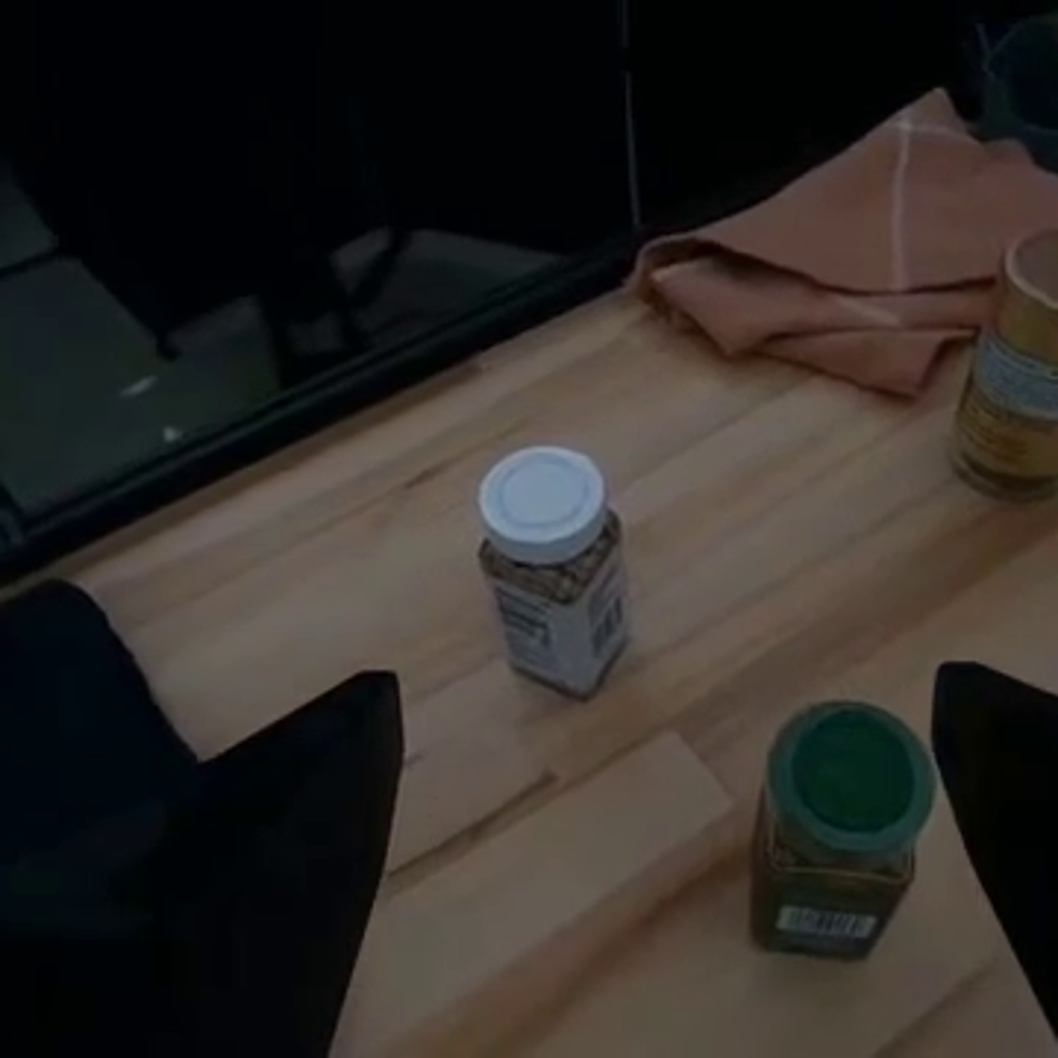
Before I do anything, I need to know how wide the spice jar located at (553, 527) is. Answer in mm. A rough figure will do. 52 millimetres
farther from camera: the spice jar located at (553, 527) or the green-lidded jar located at (847, 797)? the spice jar
